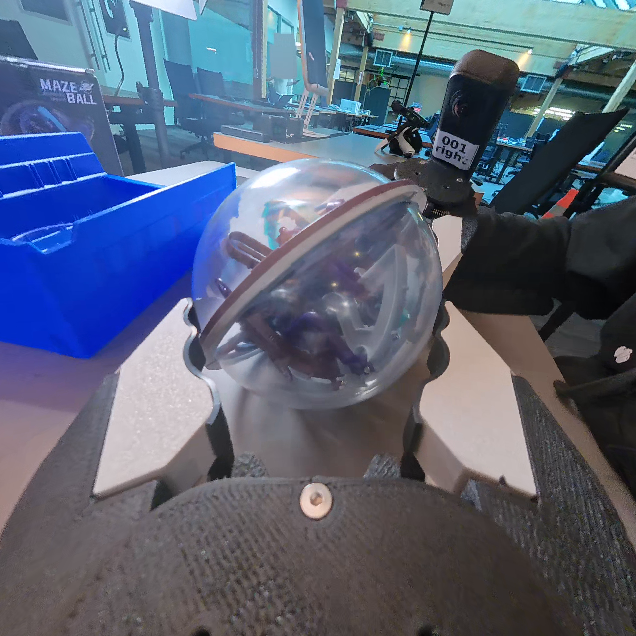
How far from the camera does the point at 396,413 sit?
0.211 metres

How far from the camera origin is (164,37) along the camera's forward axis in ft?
15.084

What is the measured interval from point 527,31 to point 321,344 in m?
7.871

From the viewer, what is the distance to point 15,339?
0.664ft

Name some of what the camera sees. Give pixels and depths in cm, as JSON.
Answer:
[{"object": "blue plastic bin", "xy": [103, 268], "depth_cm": 19.4}, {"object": "maze ball", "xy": [316, 282], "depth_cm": 10.6}]

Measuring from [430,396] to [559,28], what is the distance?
7909 millimetres

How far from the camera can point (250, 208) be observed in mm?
122

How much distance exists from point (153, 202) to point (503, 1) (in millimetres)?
7742

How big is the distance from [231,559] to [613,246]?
0.438 metres

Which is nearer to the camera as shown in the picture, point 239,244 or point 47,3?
point 239,244

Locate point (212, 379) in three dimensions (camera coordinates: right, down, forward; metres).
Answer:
(-0.085, 0.049, 0.214)

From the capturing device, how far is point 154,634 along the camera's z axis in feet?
0.119

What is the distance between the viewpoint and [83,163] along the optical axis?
361 millimetres

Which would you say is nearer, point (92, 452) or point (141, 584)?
point (141, 584)

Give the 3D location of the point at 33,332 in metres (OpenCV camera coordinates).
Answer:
(-0.205, 0.010, 0.192)

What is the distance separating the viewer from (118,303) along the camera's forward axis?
0.219 meters

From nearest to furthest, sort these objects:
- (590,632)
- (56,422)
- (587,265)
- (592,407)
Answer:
(590,632), (56,422), (592,407), (587,265)

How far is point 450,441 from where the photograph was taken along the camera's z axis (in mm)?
64
